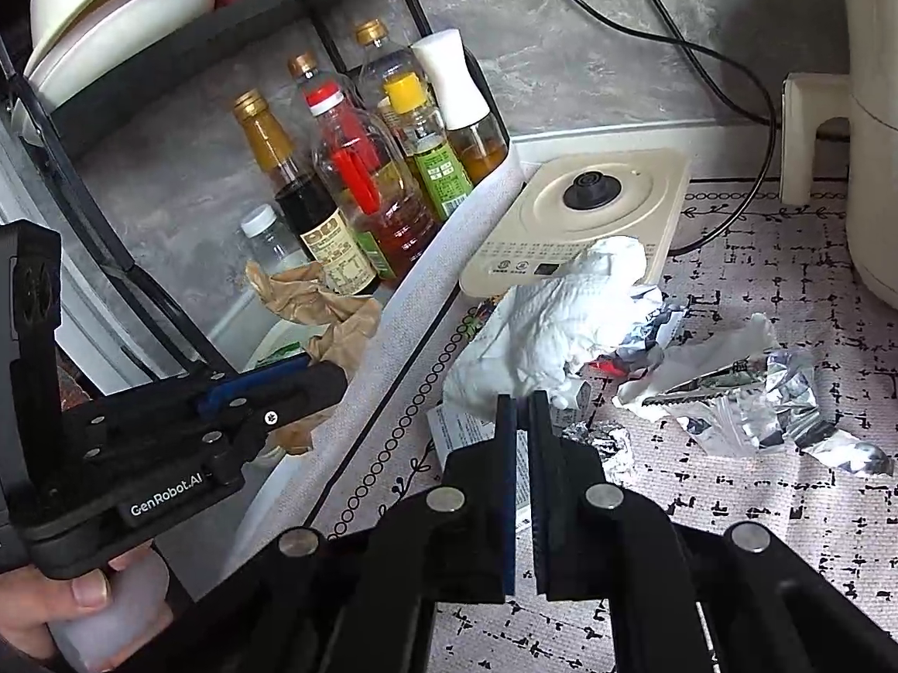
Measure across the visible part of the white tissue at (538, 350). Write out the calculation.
Physical size ≈ 7.1 cm
Opposite edges: (480, 417), (635, 239)
Size in pixels = √((635 - 480)² + (417 - 239)²) = 236 px
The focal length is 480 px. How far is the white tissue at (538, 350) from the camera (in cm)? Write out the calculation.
Distance from the camera = focal length · physical size / size in pixels = 480 · 7.1 / 236 = 14.4 cm
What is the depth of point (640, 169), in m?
0.445
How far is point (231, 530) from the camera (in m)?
0.296
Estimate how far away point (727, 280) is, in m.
0.336
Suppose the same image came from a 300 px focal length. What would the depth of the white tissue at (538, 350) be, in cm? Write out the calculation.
Distance from the camera = focal length · physical size / size in pixels = 300 · 7.1 / 236 = 9.0 cm
